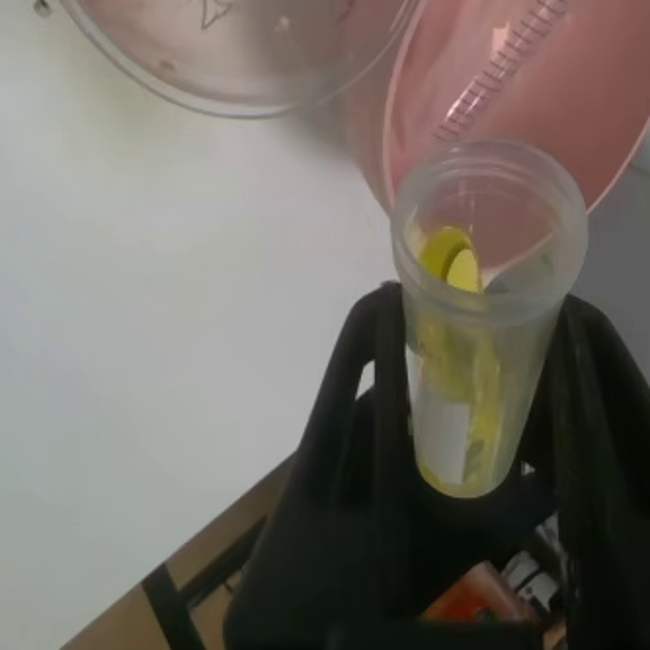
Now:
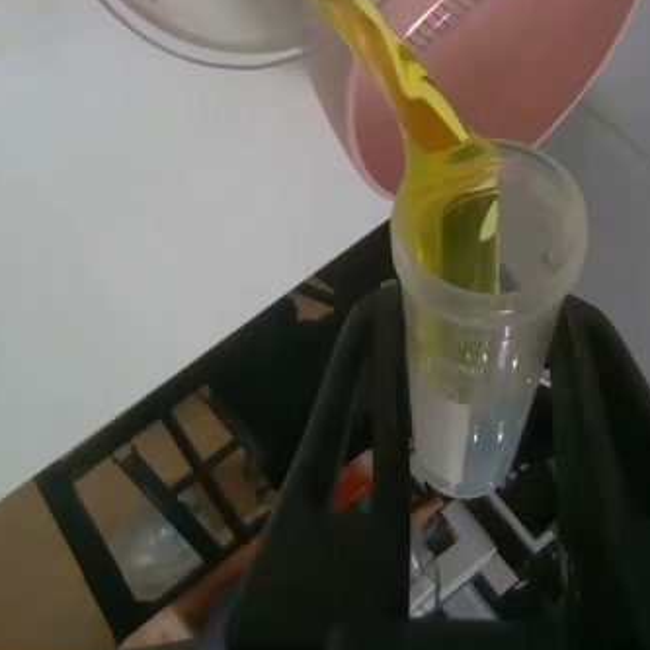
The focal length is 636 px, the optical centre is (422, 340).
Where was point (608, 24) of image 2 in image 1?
[648, 79]
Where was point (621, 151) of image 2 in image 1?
out of view
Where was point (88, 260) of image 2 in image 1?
[171, 362]
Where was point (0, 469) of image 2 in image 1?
[101, 580]
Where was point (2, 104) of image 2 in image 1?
[87, 218]
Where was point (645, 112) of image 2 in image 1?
out of view
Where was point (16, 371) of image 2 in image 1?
[111, 476]
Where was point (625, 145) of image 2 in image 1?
out of view
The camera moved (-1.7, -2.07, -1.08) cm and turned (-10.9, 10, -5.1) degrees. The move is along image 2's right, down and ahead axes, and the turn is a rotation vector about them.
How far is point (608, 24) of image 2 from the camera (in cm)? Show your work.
Same point in image 1: (648, 79)
Lens distortion: small
Without the rotation = (648, 79) rotated by (10.9, -10, 5.1) degrees = (573, -40)
Shift in y = -40 − 24 = -64 px
Pixels from centre = -40 − 340 = -380 px
Depth = (focal length × move down − pixels from centre × move ahead) / shift = (636 × (-2.07) − (-380) × (-1.08)) / (-64) = (-1316.52 − 410.4) / (-64) = -1726.92 / (-64) = 27.0 cm
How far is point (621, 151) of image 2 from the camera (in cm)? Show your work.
Same point in image 1: out of view, so can't triangulate
Depth ≈ 44.6 cm
